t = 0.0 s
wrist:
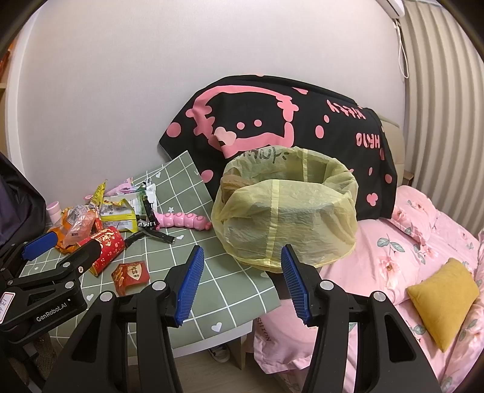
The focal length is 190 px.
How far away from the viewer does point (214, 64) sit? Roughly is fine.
about 0.43 m
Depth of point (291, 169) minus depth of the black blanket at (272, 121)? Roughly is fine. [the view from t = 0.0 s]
about -0.09 m
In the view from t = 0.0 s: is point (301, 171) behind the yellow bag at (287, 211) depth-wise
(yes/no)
yes
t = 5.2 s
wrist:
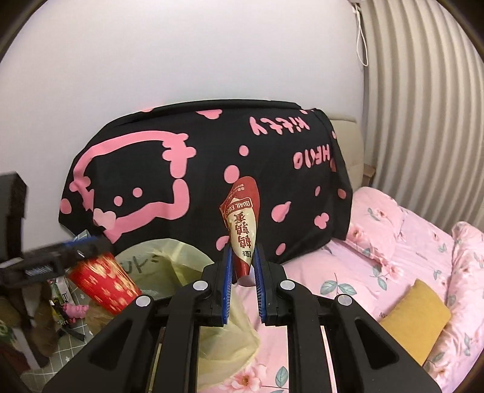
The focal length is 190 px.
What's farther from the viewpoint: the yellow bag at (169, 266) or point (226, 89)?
point (226, 89)
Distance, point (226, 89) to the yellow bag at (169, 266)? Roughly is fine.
about 0.49 m
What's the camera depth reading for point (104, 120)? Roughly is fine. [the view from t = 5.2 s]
about 0.31 m
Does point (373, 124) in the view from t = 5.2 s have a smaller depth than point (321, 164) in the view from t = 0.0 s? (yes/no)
no
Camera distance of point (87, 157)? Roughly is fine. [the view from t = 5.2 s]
about 0.28 m
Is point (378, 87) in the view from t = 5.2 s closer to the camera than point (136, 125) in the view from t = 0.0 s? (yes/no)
no
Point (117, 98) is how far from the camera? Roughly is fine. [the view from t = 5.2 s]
about 0.31 m
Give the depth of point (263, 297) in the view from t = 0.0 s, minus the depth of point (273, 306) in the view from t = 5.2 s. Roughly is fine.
0.17 m
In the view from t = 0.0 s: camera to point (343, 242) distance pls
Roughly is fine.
about 0.25 m
